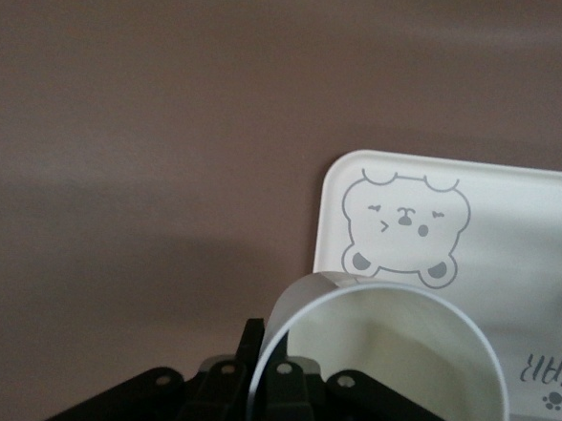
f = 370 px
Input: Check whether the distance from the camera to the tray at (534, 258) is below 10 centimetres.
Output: No
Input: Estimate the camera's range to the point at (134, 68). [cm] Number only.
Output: 30.7
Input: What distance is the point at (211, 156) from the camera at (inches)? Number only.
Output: 12.0
